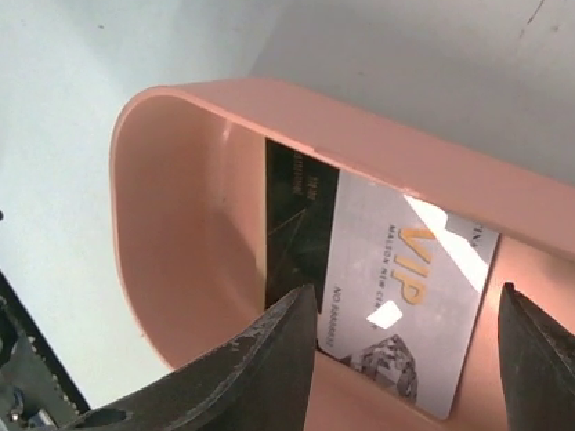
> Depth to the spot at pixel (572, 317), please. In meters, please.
0.145
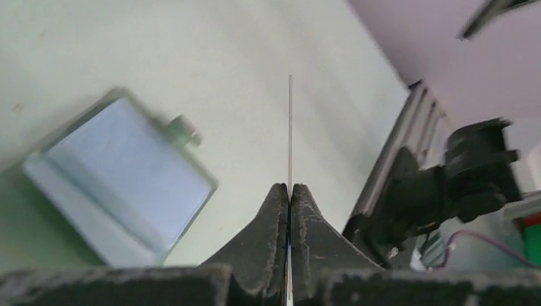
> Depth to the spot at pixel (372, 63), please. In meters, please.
0.630
